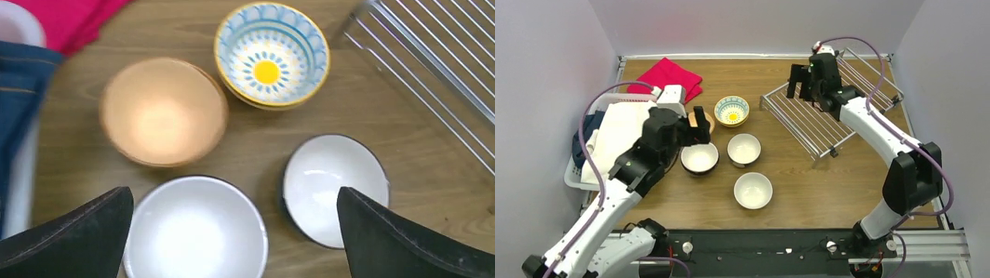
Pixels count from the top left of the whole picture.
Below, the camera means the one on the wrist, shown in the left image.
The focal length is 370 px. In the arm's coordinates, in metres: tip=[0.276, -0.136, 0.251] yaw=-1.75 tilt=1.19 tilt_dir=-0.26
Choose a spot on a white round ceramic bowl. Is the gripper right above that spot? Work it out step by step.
White round ceramic bowl: at (194, 248)
Where the gripper would land: (196, 236)
Error right in the picture ≈ -0.002 m
Error up in the picture ≈ -0.012 m
Picture right, in the arm's axes = (cos(yaw), sin(yaw)) = (cos(-1.75), sin(-1.75)) = (-0.178, -0.984)
Picture up, in the arm's axes = (-sin(yaw), cos(yaw)) = (0.984, -0.178)
Move = error right · picture right + error up · picture up = -0.002 · (-0.178, -0.984) + (-0.012) · (0.984, -0.178) = (-0.011, 0.004) m
Goal = tip + move = (0.276, -0.136) + (-0.011, 0.004) = (0.265, -0.132) m
Length of the move = √((-0.011)² + 0.004²) = 0.012 m
Lined up (within 0.02 m)? 0.012 < 0.02, so yes
